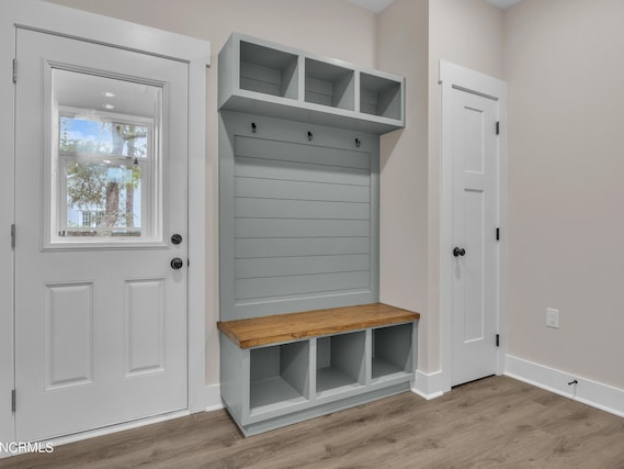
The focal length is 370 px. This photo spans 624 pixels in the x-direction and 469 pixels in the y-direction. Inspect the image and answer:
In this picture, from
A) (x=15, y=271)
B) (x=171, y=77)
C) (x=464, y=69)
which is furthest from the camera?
(x=464, y=69)

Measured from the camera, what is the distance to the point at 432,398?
242cm

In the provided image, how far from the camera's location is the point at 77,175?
1.91m

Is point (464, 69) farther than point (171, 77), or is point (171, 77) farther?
point (464, 69)

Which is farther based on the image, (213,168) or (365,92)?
(365,92)

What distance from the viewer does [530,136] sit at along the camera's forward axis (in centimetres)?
268

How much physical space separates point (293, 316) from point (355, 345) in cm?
44

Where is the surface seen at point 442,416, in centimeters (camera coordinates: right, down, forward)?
(77, 107, 219)

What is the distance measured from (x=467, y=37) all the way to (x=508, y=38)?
0.44 metres

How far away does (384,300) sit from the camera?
2.80 meters

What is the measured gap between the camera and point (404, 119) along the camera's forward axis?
2.60 metres

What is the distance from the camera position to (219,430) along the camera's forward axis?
2009 mm

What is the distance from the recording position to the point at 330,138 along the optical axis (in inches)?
103

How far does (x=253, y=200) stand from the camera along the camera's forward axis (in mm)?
2355

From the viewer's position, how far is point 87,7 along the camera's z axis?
1.90m

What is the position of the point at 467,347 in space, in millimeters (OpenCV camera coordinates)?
(1109, 806, 2656)

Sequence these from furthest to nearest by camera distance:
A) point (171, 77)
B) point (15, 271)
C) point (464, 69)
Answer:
point (464, 69) > point (171, 77) > point (15, 271)

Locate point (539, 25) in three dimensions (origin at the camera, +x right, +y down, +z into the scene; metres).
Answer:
(1.60, -1.47, 2.64)

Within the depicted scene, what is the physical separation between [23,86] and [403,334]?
2.61 metres

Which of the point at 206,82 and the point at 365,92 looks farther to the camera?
the point at 365,92

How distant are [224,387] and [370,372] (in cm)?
90

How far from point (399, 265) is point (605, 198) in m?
1.30

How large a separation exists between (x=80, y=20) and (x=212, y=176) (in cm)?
100
